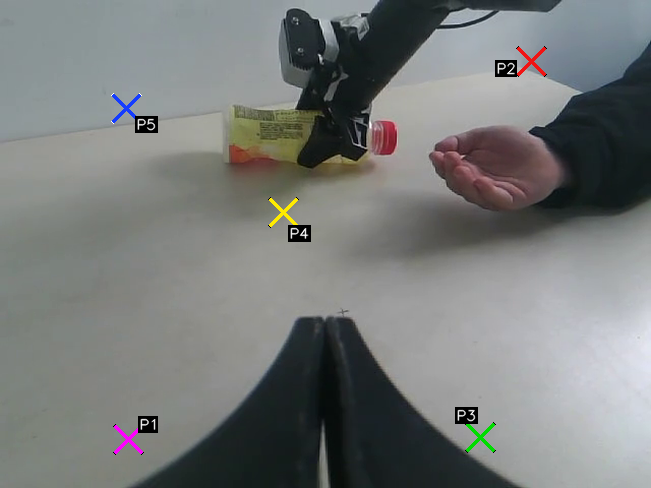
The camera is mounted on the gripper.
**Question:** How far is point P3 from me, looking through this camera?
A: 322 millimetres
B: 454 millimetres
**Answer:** A: 322 millimetres

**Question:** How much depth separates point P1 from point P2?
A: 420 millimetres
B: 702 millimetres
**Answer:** B: 702 millimetres

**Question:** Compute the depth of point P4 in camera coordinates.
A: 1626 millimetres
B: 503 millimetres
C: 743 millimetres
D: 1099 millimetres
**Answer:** B: 503 millimetres

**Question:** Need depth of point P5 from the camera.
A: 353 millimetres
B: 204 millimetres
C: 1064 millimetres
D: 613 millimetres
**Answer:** D: 613 millimetres

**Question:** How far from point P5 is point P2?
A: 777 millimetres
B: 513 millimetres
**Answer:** A: 777 millimetres

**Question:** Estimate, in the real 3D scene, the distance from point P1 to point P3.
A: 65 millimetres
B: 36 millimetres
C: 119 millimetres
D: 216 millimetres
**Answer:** D: 216 millimetres

